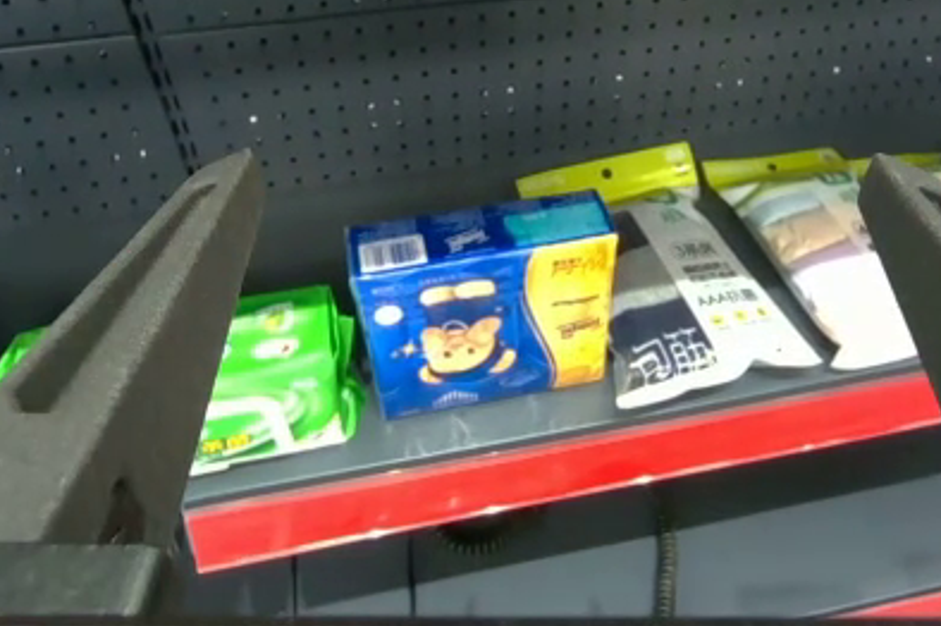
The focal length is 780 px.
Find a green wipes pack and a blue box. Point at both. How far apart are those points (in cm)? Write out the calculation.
Green wipes pack: at (287, 393), depth ≈ 46.5 cm
Blue box: at (478, 283), depth ≈ 46.8 cm
Difference in the image plane ≈ 13.2 cm
Depth difference = 46.8 - 46.5 = 0.3 cm
Total distance = √(difference in the image plane² + depth difference²) = √(13.2² + 0.3²) = 13.2 cm
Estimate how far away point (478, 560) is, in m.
0.829
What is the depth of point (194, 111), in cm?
59.6
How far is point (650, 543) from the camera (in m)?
0.860
